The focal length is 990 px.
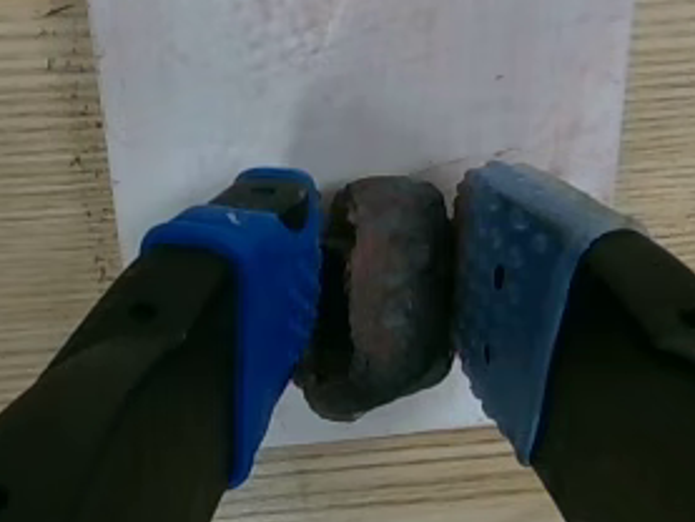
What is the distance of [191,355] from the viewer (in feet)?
0.327

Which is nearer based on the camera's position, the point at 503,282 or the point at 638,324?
the point at 638,324

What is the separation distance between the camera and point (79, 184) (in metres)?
0.121

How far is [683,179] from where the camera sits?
136 millimetres

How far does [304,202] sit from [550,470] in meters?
0.043

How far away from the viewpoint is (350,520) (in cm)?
15.8

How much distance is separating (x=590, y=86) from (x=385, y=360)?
4.4 cm

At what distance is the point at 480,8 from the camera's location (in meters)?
0.104

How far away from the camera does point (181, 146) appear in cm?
10.6

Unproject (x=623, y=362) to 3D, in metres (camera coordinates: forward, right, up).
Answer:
(0.103, 0.028, -0.010)

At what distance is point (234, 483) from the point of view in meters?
0.122

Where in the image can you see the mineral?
(375, 299)

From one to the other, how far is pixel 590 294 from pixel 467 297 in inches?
0.97

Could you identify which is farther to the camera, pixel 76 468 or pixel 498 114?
pixel 498 114

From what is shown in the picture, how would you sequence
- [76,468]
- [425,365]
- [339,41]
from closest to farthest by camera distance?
[76,468] → [339,41] → [425,365]

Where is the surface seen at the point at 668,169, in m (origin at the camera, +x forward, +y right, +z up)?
(0.135, 0.043, 0.013)

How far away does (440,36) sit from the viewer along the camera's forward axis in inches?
4.13
